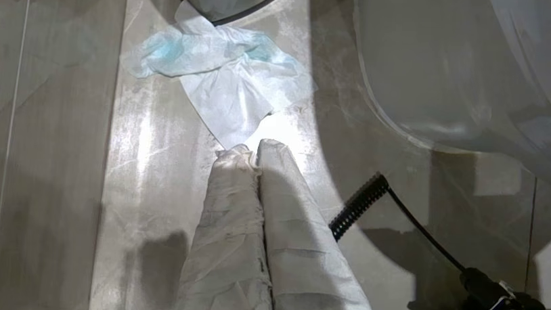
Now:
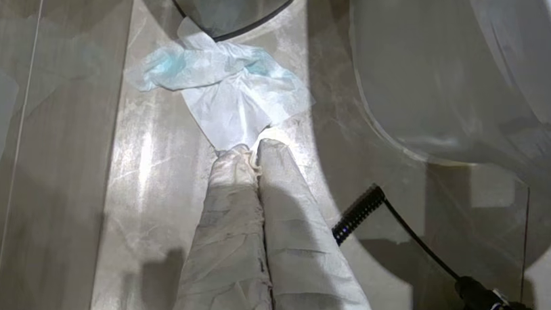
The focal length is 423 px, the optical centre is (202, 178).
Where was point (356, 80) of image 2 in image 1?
[360, 64]
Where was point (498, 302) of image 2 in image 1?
[504, 296]
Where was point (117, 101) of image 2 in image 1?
[113, 88]
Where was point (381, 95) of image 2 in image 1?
[386, 81]
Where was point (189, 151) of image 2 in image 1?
[188, 139]
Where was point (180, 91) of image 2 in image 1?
[178, 78]
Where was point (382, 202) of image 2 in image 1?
[385, 191]
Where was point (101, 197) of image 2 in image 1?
[99, 187]
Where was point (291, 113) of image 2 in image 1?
[293, 100]
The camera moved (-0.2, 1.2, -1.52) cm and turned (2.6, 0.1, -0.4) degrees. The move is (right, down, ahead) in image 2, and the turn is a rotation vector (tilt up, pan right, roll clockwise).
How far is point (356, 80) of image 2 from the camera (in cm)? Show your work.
In image 1: (360, 64)
Lens distortion: small
Without the rotation = (360, 64) rotated by (-2.6, -0.1, 0.4) degrees = (358, 86)
Parallax in y = 86 - 80 = 6 px, too small to triangulate
Estimated depth ≈ 65.3 cm
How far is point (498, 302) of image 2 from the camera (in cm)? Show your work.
In image 1: (504, 296)
Lens distortion: too large to triangulate
Estimated depth ≈ 45.1 cm
